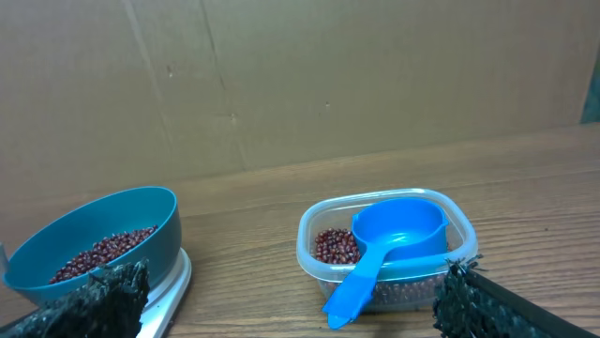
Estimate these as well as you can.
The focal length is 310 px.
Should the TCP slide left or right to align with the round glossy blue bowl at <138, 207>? left
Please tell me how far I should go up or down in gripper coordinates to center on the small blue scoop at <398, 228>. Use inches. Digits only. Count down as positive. 5.1
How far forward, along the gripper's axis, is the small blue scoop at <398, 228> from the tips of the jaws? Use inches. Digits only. 8.1
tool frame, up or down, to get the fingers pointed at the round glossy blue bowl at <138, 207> down
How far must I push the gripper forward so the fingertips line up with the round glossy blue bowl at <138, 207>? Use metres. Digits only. 0.269
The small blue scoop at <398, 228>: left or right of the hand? right
